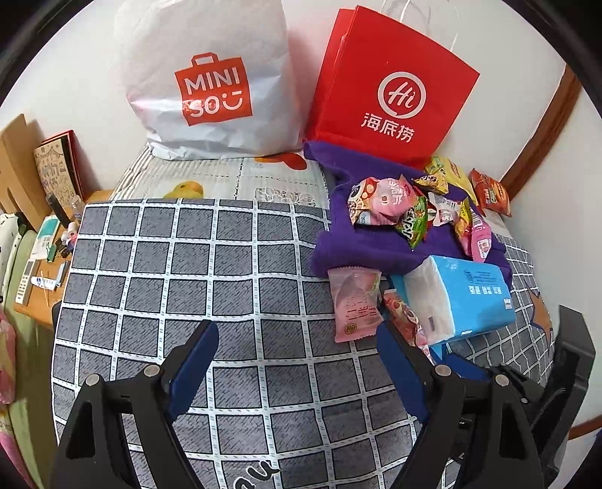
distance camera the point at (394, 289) ~22.7 centimeters
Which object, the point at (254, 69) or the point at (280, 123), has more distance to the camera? The point at (280, 123)
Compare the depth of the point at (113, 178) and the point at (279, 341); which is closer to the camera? The point at (279, 341)
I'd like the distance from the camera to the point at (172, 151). ~27.7 centimeters
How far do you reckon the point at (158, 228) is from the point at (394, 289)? ~25.4 centimeters
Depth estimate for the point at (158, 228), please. ~20.7 centimeters
